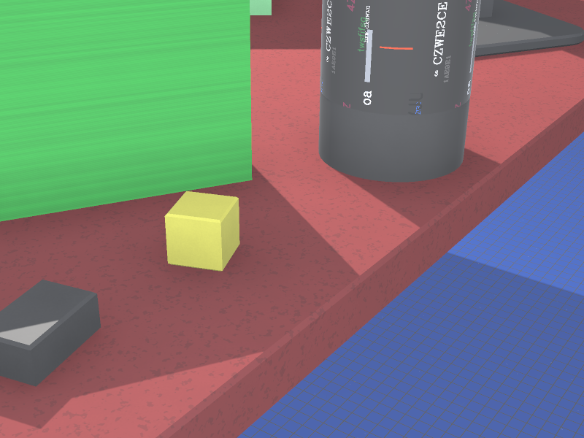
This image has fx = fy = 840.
How far into the scene is the block seen at column 44, row 330, counting from the camera (centimeters)?
30.9
How far into the scene is the spot at pixel column 437, row 228, counting from the camera (centimeters)?
43.9
How far into the scene is the spot at pixel column 183, row 185, counting from the camera (centimeters)?
45.9
